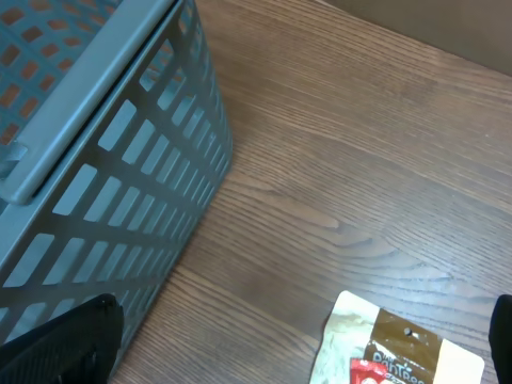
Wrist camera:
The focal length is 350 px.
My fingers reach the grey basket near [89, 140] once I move 97 millimeters to the left, 24 millimeters up and 82 millimeters forward.
